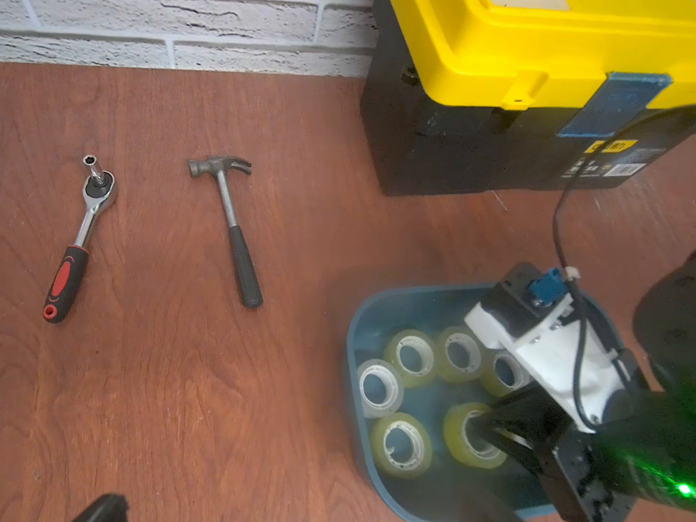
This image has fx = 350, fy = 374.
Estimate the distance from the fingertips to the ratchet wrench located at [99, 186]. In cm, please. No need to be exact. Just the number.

36

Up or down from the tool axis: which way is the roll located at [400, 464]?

down

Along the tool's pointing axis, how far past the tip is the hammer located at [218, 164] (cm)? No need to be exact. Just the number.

34

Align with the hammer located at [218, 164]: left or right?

left

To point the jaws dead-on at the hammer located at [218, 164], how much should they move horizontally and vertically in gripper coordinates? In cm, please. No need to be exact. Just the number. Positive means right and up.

(-9, +4)

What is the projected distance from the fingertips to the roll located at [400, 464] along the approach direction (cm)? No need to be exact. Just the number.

15

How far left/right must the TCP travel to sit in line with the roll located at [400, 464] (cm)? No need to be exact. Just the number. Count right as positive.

+9

